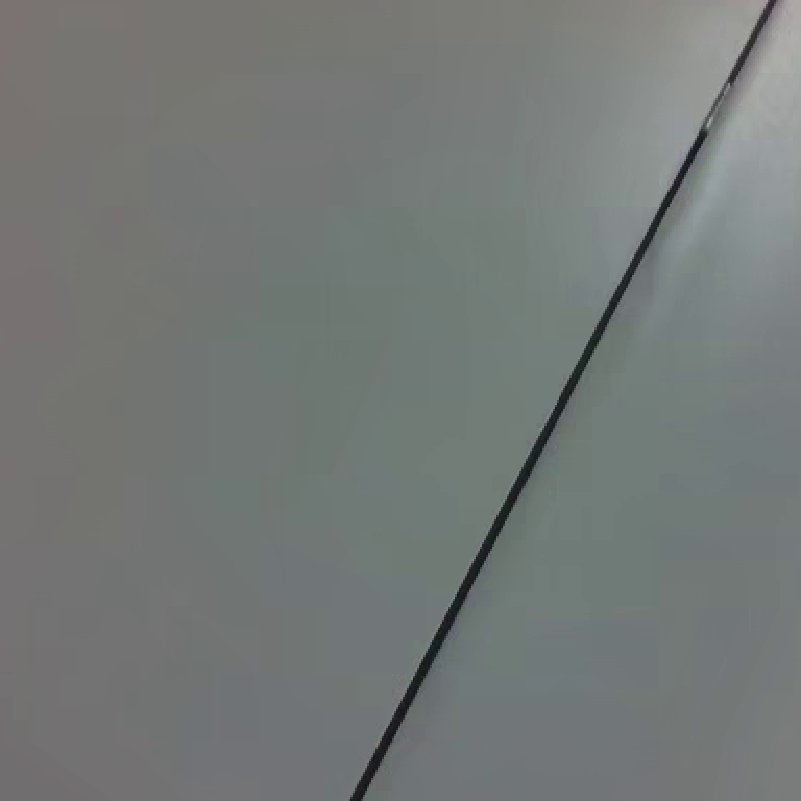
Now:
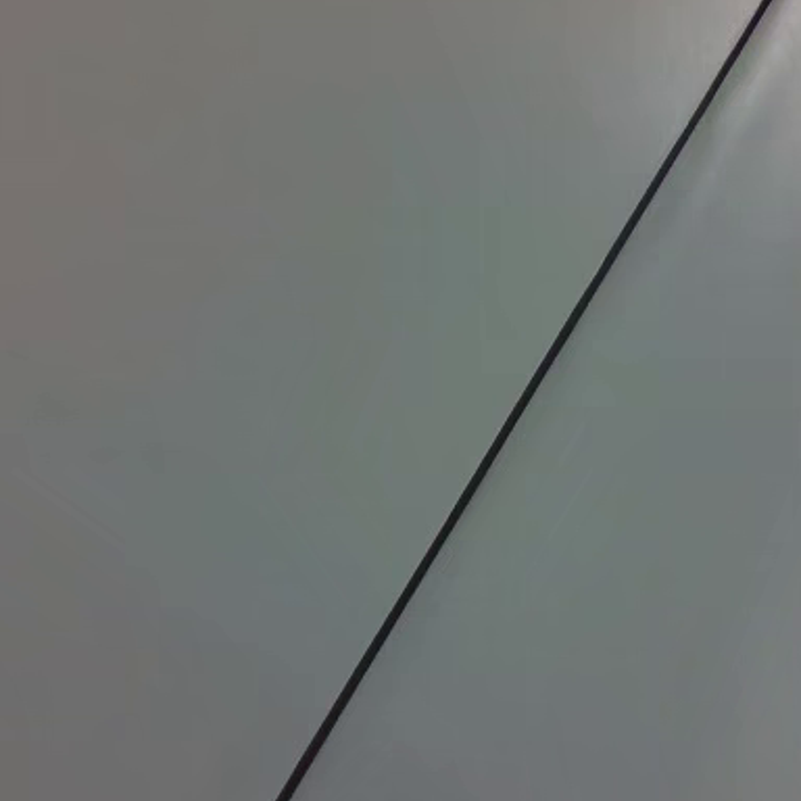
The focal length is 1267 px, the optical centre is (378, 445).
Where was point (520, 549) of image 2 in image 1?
[490, 693]
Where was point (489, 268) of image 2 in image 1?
[442, 406]
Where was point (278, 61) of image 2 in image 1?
[223, 215]
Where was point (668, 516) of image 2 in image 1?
[639, 650]
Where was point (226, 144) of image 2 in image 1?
[173, 298]
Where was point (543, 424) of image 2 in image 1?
[506, 561]
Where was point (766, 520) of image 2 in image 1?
[739, 649]
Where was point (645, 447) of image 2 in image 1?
[611, 580]
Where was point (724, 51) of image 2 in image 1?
[661, 185]
